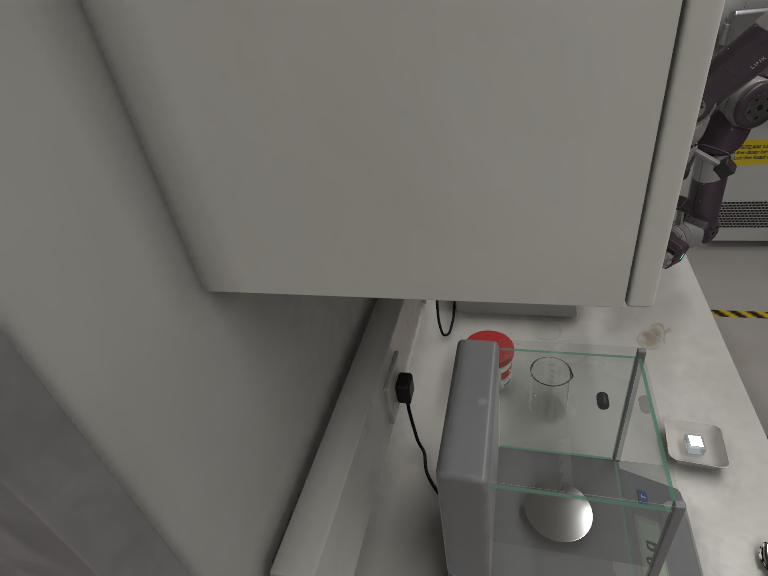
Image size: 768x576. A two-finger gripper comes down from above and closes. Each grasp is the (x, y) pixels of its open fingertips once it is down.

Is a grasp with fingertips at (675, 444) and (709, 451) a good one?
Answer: Yes

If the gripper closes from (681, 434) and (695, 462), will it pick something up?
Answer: Yes

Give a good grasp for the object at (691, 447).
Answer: [[676, 446], [709, 450]]

